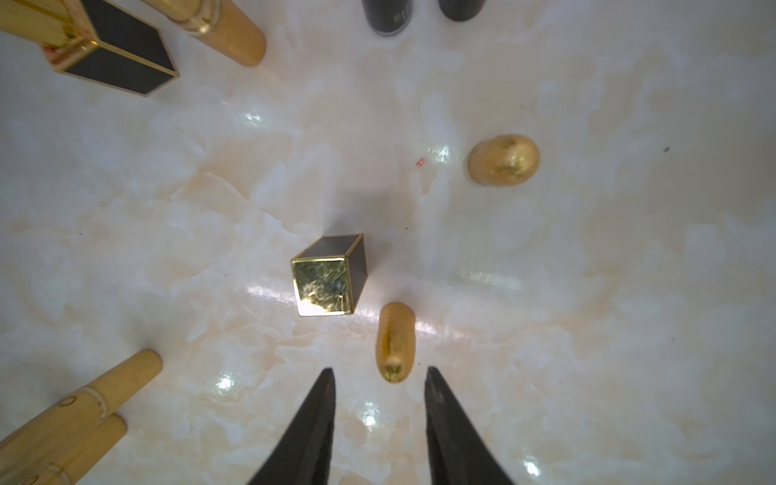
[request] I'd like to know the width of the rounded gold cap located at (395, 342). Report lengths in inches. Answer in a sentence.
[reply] Edge to edge, the rounded gold cap located at (395, 342) spans 0.7 in.
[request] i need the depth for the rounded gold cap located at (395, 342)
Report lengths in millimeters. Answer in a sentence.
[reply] The rounded gold cap located at (395, 342) has a depth from the camera of 114 mm.
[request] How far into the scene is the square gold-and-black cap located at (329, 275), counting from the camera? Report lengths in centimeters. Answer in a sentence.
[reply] The camera is separated from the square gold-and-black cap located at (329, 275) by 10.4 cm.
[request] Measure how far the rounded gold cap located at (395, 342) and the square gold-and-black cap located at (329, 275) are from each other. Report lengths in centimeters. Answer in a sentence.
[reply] distance from the rounded gold cap located at (395, 342) to the square gold-and-black cap located at (329, 275) is roughly 3.9 cm
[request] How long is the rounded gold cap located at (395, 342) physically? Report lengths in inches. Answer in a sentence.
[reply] Lengthwise, the rounded gold cap located at (395, 342) comes in at around 1.5 in.
